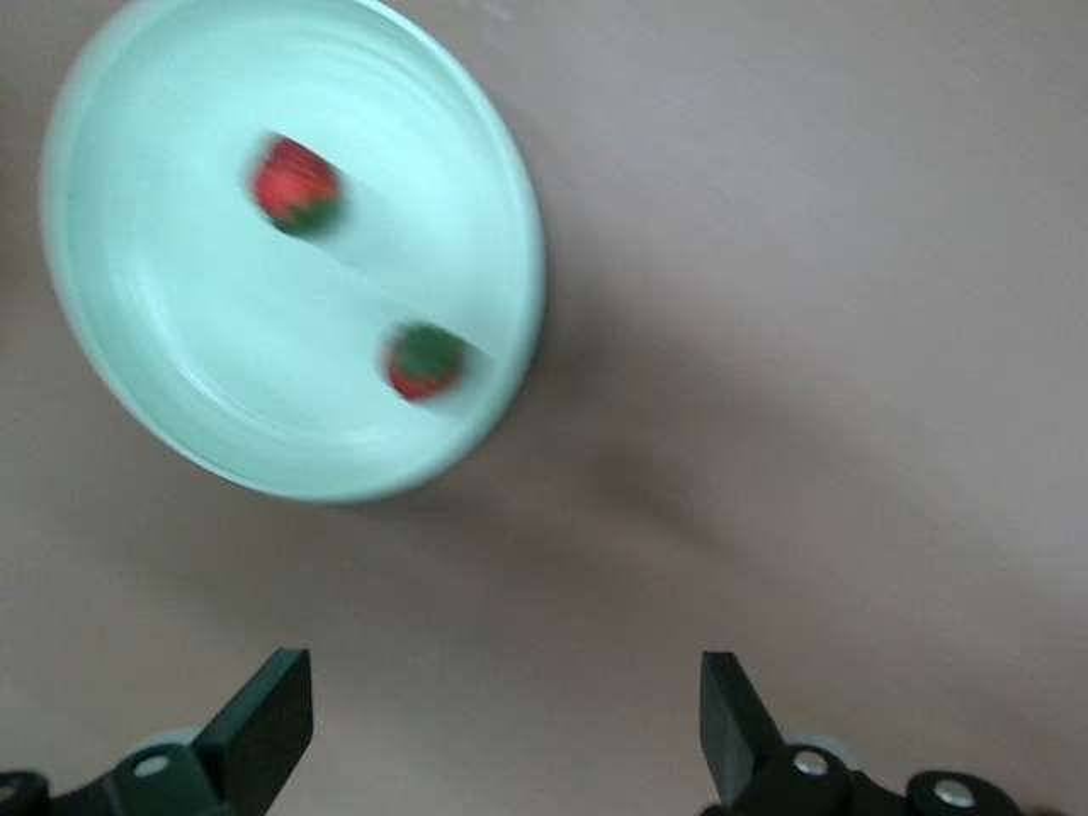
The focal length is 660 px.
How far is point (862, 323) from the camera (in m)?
0.259
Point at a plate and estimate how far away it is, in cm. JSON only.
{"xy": [170, 357], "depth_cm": 28.8}
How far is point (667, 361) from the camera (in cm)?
27.3
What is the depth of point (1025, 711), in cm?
29.4
